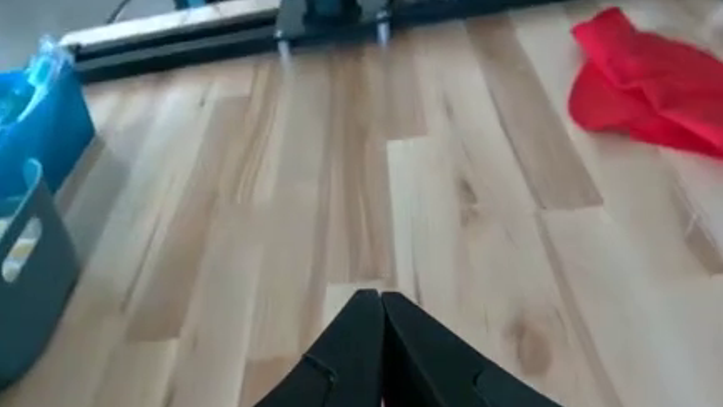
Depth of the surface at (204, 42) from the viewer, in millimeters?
602
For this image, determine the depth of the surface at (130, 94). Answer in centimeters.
58.3
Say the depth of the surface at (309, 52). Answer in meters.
0.581
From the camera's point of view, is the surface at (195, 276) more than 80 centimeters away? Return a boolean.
False
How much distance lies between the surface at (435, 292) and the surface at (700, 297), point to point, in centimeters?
13.5
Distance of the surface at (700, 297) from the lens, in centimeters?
28.4
